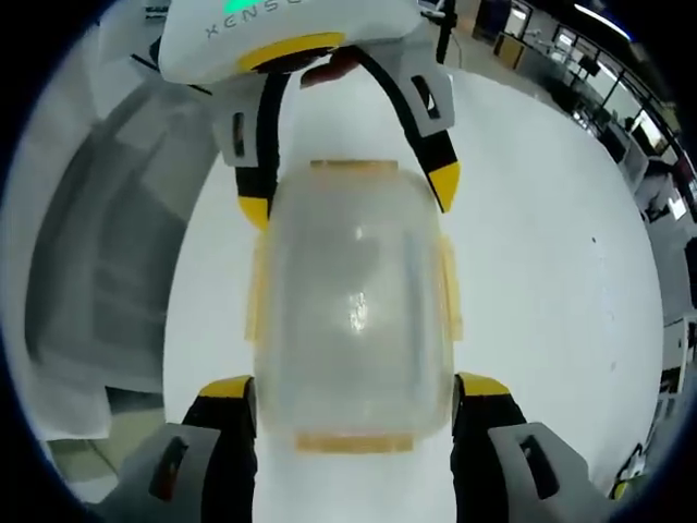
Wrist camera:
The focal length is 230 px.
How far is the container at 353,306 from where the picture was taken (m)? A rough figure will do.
I'd estimate 0.13 meters.
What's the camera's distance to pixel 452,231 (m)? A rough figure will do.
Approximately 0.21 meters.
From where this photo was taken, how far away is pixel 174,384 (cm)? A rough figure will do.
I'd estimate 16 centimeters.
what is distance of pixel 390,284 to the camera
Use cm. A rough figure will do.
Its depth is about 13 centimeters.
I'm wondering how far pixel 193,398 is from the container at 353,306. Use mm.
191 millimeters or so.
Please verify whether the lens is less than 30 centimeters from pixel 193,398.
Yep
